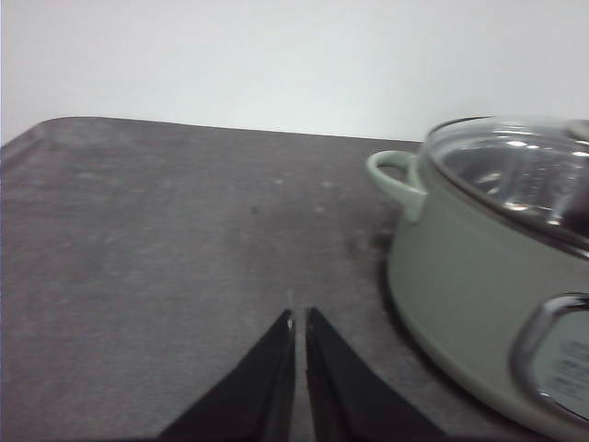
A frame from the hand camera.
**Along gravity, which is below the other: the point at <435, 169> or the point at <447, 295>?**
the point at <447, 295>

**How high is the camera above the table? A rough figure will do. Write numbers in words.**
twenty-four centimetres

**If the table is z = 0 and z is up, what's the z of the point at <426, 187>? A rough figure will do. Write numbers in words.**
thirteen centimetres

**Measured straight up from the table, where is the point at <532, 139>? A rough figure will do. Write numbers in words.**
thirteen centimetres

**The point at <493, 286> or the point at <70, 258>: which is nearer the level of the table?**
the point at <70, 258>

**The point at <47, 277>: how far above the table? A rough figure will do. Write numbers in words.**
zero centimetres

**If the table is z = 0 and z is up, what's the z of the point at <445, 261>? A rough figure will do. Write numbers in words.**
ten centimetres

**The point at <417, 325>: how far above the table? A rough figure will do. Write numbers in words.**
four centimetres

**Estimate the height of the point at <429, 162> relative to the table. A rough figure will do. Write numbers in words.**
fourteen centimetres

